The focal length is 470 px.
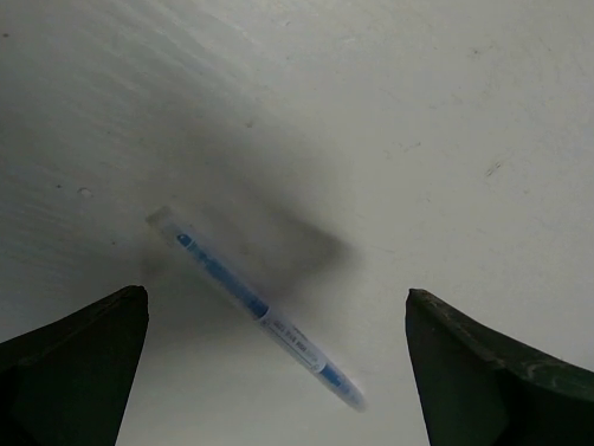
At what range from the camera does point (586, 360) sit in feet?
0.998

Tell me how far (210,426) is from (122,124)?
0.145m

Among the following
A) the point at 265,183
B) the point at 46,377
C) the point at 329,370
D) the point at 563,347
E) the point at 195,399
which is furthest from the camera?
the point at 563,347

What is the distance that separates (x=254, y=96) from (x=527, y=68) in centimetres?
9.3

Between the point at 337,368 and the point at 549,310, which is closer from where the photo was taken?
the point at 337,368

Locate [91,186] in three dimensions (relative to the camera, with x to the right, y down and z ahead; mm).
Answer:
(-56, -10, 127)

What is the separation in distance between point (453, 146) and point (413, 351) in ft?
0.240

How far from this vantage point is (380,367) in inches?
8.87

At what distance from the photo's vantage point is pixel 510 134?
170 mm

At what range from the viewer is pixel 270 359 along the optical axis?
19.3 cm

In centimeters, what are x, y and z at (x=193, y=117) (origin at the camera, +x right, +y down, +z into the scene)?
(-2.8, -2.8, 12.7)

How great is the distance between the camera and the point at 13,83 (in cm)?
10.7

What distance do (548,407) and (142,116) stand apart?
0.359 feet

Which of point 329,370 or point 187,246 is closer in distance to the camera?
point 187,246

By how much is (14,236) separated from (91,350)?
0.144 ft

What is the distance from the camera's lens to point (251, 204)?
0.487 feet

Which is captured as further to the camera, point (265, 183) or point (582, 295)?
point (582, 295)

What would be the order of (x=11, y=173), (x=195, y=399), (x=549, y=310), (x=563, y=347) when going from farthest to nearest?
(x=563, y=347) > (x=549, y=310) > (x=195, y=399) > (x=11, y=173)

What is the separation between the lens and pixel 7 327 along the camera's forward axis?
0.141m

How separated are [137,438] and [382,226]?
0.137 meters

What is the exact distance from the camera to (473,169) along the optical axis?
17.4 centimetres

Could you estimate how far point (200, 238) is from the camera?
0.487ft

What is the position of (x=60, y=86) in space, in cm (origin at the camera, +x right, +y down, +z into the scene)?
(-5.6, -3.3, 11.1)
